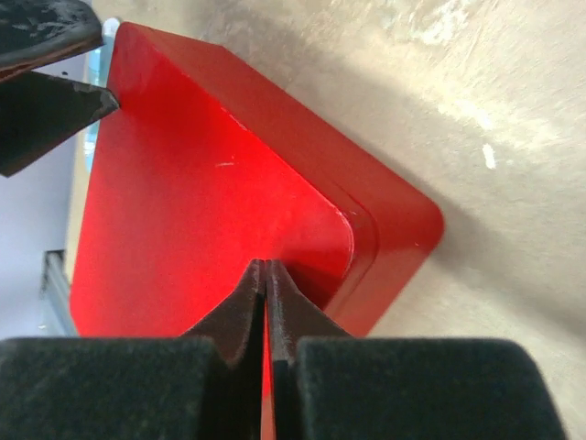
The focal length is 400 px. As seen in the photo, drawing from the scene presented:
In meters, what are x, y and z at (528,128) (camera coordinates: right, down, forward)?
(0.085, -0.033, 0.148)

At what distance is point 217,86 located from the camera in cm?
18.3

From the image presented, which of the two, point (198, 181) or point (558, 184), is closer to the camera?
point (558, 184)

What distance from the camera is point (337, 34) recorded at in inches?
7.87

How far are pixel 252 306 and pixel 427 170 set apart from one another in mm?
112

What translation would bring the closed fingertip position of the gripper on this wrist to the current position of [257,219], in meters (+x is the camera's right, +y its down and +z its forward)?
(-0.004, -0.018, 0.005)

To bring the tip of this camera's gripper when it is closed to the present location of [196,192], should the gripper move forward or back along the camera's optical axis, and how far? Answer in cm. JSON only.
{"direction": "forward", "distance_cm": 3.2}

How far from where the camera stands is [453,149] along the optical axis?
16.6 cm

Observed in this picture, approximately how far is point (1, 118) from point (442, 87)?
0.227 meters

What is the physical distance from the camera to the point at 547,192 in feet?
0.477

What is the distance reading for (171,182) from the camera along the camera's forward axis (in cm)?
19.7

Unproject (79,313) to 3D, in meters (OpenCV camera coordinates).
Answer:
(-0.174, 0.075, 0.311)

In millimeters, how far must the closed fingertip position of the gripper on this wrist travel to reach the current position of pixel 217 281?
37

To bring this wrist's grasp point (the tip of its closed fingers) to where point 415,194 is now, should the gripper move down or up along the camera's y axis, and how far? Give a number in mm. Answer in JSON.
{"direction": "up", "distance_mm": 28}

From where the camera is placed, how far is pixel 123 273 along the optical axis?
24.6 cm

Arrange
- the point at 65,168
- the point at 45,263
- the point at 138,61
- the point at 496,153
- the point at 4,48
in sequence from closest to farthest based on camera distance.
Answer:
the point at 4,48 < the point at 496,153 < the point at 138,61 < the point at 65,168 < the point at 45,263

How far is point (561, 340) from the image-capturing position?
0.478 ft

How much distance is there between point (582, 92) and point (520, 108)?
0.018m

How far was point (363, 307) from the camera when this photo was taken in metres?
0.161

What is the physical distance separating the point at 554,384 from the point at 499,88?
0.111 meters

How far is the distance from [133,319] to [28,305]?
49.0cm

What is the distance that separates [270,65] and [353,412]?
0.750 ft

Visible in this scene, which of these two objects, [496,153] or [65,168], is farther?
[65,168]

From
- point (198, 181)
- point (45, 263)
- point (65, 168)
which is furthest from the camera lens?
point (45, 263)

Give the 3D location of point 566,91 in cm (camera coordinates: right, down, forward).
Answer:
(9.3, -4.4, 13.9)

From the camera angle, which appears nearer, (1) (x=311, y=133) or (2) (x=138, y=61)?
(1) (x=311, y=133)

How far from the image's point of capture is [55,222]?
55.4cm
